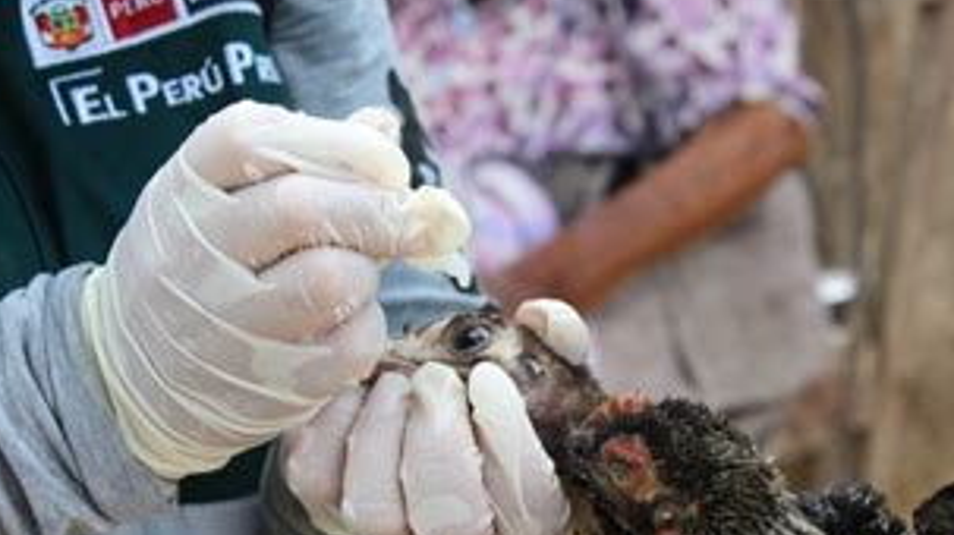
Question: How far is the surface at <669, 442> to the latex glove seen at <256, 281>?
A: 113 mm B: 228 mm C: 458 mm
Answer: B

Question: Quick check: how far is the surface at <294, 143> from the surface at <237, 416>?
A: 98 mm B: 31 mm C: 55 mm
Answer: A

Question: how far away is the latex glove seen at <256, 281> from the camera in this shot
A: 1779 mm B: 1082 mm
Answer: B

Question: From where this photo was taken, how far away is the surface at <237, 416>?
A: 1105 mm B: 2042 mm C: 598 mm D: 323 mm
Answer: A

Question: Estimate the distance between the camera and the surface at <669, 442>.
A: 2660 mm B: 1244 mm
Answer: B

